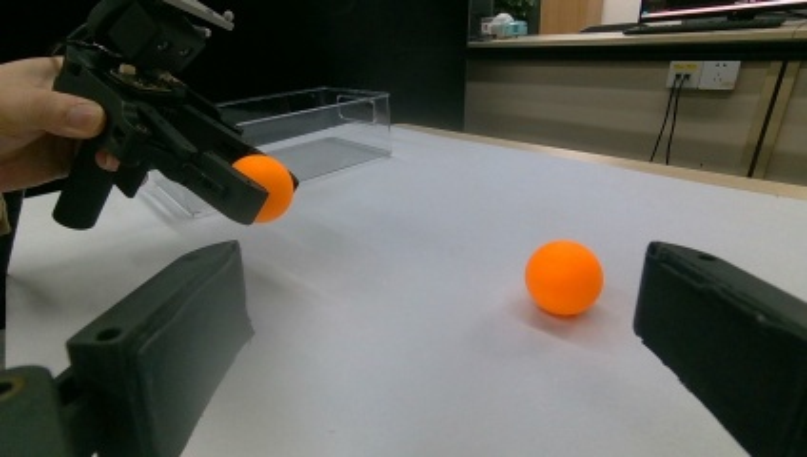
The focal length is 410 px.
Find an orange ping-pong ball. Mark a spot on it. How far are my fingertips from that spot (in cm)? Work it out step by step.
Where the fingertips would meet: pixel (435, 259), depth ≈ 11.2 cm
Orange ping-pong ball: pixel (564, 277), depth ≈ 20.7 cm
Ahead = object depth - fingertip depth = 20.7 - 11.2 = 9.5 cm
Right of the fingertips ≈ 7.3 cm
Down from the fingertips ≈ 1.6 cm
Total distance = √(ahead² + right² + down²) = √(9.5² + 7.3² + 1.6²) = 12.1 cm
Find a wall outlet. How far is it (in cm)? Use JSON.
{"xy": [682, 67], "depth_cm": 121.4}
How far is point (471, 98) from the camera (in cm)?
184.5
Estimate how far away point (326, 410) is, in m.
0.184
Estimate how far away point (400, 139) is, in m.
0.589
